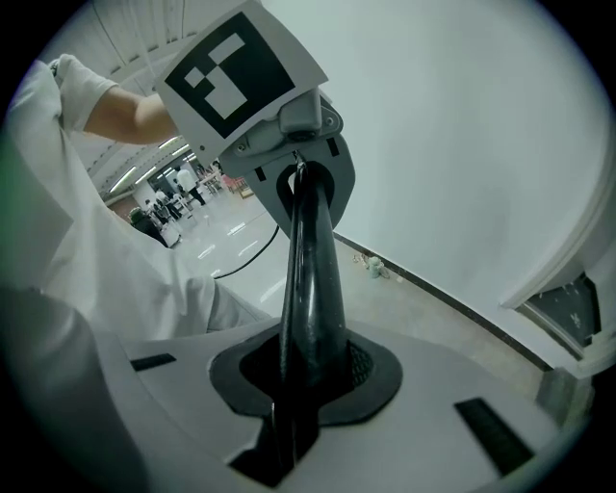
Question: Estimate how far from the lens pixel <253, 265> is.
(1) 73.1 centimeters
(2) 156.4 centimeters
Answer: (2) 156.4 centimeters

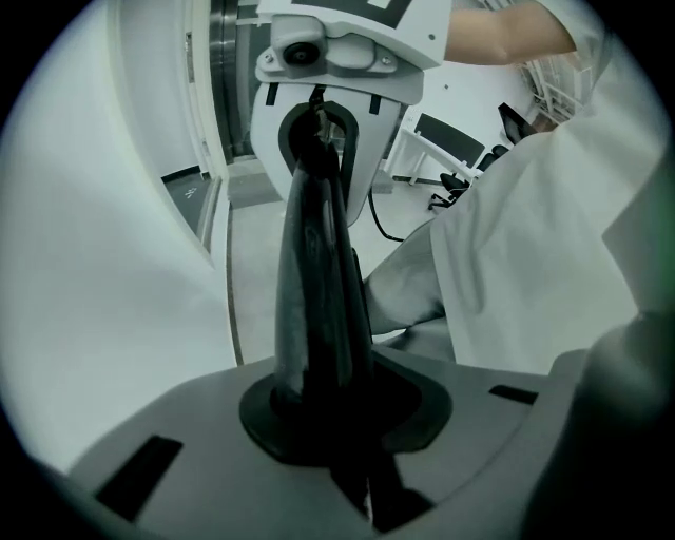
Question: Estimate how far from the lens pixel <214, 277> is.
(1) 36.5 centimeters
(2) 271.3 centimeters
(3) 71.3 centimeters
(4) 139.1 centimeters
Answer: (3) 71.3 centimeters

